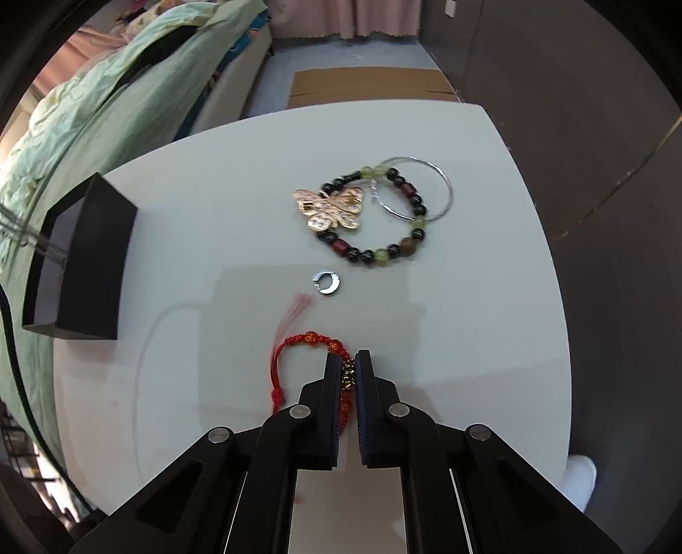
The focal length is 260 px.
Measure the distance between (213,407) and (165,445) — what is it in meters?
0.053

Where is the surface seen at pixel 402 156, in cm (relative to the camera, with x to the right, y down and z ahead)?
(3.9, -9.1, 15.6)

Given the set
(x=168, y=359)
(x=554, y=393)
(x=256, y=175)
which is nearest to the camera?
(x=554, y=393)

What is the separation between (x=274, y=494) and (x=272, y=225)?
0.139 metres

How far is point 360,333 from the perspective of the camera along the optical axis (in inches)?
5.12

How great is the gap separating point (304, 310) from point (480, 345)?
0.310 feet

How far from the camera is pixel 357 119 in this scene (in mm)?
169

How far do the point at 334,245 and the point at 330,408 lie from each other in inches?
3.39

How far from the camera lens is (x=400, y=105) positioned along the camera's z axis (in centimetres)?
17.1

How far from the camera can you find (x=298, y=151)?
16.5 centimetres

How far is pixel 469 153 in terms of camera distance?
154 mm

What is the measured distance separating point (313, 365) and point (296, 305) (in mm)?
33

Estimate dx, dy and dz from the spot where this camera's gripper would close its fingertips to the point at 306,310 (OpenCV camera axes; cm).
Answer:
(-2.1, -2.8, 0.6)

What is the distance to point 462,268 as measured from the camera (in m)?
0.134

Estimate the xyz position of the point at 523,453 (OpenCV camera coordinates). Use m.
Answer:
(0.101, 0.090, 0.102)

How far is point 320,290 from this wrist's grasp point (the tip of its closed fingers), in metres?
0.041

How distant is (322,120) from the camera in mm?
172

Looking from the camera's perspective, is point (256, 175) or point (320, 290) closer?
point (320, 290)

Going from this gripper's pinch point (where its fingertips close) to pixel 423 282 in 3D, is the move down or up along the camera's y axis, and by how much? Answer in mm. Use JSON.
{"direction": "up", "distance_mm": 42}

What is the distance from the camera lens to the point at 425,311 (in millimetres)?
130

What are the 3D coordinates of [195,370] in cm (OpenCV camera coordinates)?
(-8.7, 4.5, 13.0)

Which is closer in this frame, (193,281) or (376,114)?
(193,281)

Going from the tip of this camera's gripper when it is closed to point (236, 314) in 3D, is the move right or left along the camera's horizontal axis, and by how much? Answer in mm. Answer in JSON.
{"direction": "left", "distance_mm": 61}

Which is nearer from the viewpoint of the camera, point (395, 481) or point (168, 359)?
point (395, 481)

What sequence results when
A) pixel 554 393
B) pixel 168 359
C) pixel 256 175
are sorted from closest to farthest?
pixel 554 393 < pixel 168 359 < pixel 256 175

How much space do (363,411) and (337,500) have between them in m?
0.076

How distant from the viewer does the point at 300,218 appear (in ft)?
0.492
